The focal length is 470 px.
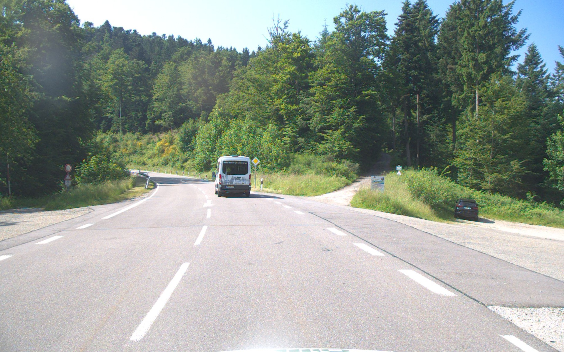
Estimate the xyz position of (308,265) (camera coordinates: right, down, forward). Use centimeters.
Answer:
(38, 148, 797)

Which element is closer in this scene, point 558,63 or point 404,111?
point 558,63

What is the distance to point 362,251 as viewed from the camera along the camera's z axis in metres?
9.46

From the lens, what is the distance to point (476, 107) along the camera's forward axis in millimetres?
53418

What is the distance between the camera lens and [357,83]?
6668 centimetres

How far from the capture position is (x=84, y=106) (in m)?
66.3

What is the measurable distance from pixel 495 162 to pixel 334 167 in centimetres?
1689

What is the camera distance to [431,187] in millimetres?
35715

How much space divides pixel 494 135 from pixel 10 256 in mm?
51021

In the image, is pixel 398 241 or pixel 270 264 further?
pixel 398 241

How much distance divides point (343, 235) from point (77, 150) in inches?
2493

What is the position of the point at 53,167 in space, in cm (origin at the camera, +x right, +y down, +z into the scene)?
(-2659, -59, 5422)

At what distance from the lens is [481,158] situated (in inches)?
1944

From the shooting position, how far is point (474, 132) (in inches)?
2040

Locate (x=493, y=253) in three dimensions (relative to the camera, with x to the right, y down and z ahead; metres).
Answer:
(4.49, 1.67, 10.33)

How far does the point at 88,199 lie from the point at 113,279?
80.3 ft

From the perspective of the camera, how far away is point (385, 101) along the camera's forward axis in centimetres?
6381

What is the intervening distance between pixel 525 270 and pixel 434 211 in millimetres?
27790

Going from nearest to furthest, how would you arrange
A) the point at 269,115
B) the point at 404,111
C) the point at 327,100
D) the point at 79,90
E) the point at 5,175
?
the point at 5,175
the point at 327,100
the point at 79,90
the point at 404,111
the point at 269,115

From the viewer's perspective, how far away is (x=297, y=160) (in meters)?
57.6

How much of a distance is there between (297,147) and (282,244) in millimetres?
58120

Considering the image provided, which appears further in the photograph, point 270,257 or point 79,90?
point 79,90

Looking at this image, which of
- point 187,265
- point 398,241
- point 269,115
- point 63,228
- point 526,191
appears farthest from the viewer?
point 269,115
